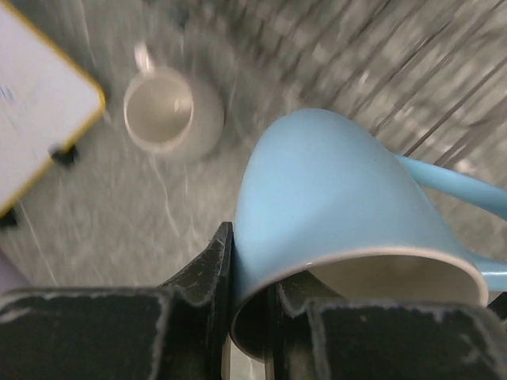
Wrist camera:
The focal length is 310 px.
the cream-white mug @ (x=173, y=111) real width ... 0.106 m
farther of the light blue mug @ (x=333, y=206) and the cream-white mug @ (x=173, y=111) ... the cream-white mug
